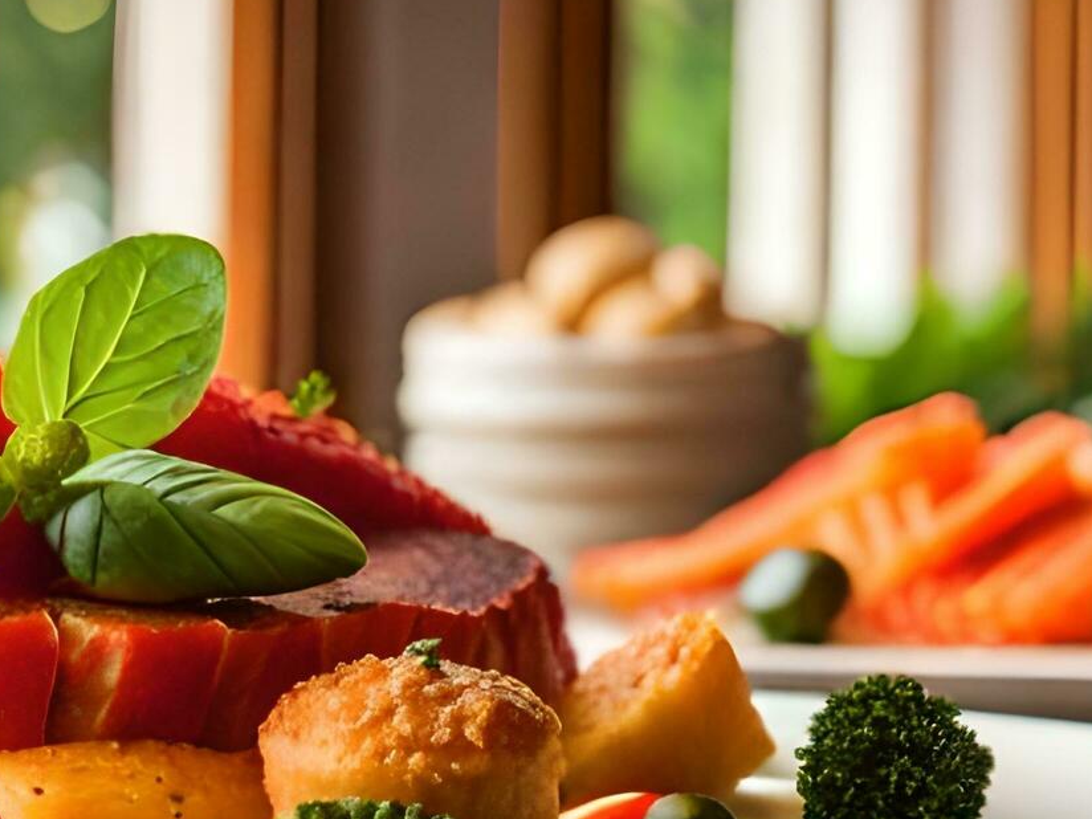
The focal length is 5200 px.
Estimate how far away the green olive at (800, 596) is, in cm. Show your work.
Edges: (736, 594), (850, 594)
Real size ~ 2.4 cm
Size in pixels = 850 - 736 = 114 px
Depth = focal length * real size / size in pixels = 5200 * 2.4 / 114 = 109.5 cm
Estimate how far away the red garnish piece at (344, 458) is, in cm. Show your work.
Edges: (194, 409), (489, 533)
Real size ~ 5.4 cm
Size in pixels = sqrt((489 - 194)**2 + (533 - 409)**2) = 320 px
Depth = focal length * real size / size in pixels = 5200 * 5.4 / 320 = 87.8 cm
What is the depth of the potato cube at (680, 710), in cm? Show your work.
Edges: (561, 744), (775, 744)
Real size ~ 3.5 cm
Size in pixels = 775 - 561 = 214 px
Depth = focal length * real size / size in pixels = 5200 * 3.5 / 214 = 85.0 cm
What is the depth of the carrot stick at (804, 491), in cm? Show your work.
Edges: (581, 600), (983, 423)
Real size ~ 10.5 cm
Size in pixels = sqrt((983 - 581)**2 + (600 - 423)**2) = 439 px
Depth = focal length * real size / size in pixels = 5200 * 10.5 / 439 = 124.4 cm
